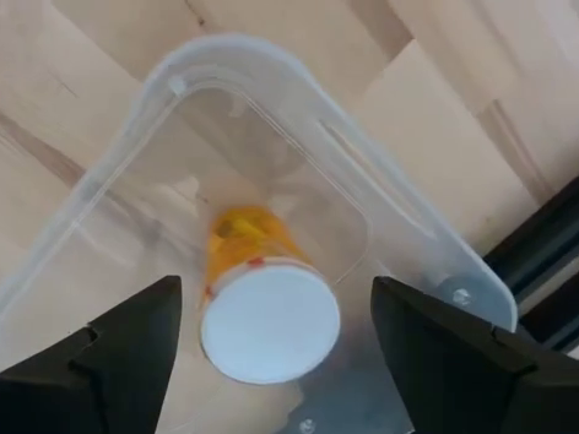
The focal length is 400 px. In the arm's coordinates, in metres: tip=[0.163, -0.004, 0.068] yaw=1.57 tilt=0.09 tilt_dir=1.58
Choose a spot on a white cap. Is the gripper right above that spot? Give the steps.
White cap: pixel (269, 330)
Where the gripper would land: (272, 262)
Offset right in the picture ≈ 0.000 m
Offset up in the picture ≈ -0.023 m
Picture right, in the arm's axes = (cos(yaw), sin(yaw)) = (cos(1.57), sin(1.57)) = (0.001, 1.000)
Picture up, in the arm's axes = (-sin(yaw), cos(yaw)) = (-1.000, 0.001)
Move = offset right × picture right + offset up × picture up = 0.000 × (0.001, 1.000) + (-0.023) × (-1.000, 0.001) = (0.023, 0.000) m
Target = tip + move = (0.163, -0.004) + (0.023, 0.000) = (0.186, -0.004) m
Distance to move = √(0.023² + 0.000²) = 0.023 m
Lined up (within 0.02 m)? 0.023 ≥ 0.02, so no
